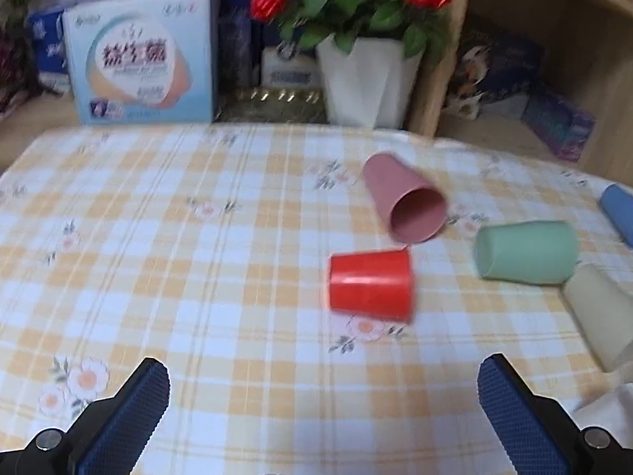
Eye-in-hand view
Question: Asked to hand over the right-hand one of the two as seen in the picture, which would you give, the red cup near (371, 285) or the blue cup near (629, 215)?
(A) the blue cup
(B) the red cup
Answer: A

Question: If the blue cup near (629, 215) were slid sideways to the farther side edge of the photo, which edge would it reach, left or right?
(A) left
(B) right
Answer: A

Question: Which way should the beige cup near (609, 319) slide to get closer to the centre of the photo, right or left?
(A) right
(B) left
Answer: B

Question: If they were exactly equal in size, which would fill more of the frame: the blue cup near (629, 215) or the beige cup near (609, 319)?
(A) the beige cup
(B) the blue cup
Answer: A

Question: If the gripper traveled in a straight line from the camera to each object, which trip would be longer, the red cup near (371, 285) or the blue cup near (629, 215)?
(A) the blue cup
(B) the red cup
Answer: A

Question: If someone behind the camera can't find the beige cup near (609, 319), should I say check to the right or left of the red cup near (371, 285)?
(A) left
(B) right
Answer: B

